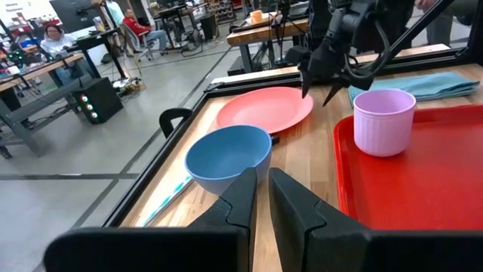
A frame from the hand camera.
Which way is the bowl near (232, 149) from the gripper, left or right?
left
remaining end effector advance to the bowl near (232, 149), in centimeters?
about 34.9 centimeters
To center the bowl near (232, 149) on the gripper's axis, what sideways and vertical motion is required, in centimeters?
left: 3.3 centimeters / down: 13.1 centimeters
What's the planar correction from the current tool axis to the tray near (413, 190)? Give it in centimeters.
right: 23.1 centimeters / down: 13.1 centimeters
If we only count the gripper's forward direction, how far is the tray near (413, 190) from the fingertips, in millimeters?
about 201 millimeters
